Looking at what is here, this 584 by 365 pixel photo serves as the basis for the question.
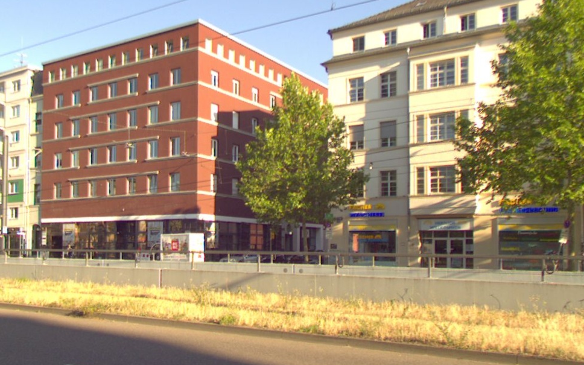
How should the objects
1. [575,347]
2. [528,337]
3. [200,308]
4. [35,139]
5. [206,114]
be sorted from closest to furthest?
[575,347] < [528,337] < [200,308] < [206,114] < [35,139]

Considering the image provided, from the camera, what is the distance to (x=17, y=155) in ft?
206

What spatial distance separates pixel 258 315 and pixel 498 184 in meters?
24.8

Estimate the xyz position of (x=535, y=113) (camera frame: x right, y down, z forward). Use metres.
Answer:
(11.36, -3.14, 31.65)

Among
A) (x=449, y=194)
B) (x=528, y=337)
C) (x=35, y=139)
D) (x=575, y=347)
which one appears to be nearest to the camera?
(x=575, y=347)

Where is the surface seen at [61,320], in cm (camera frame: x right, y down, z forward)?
(-415, 242, 1027)

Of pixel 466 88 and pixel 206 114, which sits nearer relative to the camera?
pixel 466 88

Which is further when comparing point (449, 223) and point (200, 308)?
point (449, 223)

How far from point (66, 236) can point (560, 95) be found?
45.0 metres

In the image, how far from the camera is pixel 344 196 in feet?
128

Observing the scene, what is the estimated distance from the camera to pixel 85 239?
5993cm

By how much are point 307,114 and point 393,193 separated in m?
12.0

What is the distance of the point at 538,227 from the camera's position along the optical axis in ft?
129

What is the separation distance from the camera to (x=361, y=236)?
166 feet

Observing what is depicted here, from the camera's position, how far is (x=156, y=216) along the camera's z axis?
53080mm

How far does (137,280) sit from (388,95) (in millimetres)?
36168

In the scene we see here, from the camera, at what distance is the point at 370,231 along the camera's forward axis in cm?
4395

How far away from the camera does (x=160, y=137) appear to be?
176ft

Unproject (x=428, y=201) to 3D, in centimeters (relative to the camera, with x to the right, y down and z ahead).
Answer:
(865, 126, 4167)

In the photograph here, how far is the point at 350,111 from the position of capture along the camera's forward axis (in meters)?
45.5

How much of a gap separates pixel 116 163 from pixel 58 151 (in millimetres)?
8661

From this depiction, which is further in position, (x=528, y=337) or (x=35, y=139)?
(x=35, y=139)

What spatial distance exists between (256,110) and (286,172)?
22309mm
